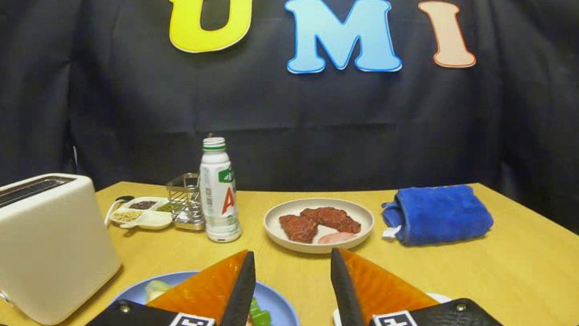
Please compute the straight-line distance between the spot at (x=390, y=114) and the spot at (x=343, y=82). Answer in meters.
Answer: 0.172 meters
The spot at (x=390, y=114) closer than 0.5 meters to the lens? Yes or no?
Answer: no
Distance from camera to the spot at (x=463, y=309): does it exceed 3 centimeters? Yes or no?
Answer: yes
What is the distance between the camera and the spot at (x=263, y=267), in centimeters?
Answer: 37.9 centimeters
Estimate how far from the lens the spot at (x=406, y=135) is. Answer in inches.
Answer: 28.3 inches
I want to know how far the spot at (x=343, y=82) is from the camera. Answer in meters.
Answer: 0.699 meters
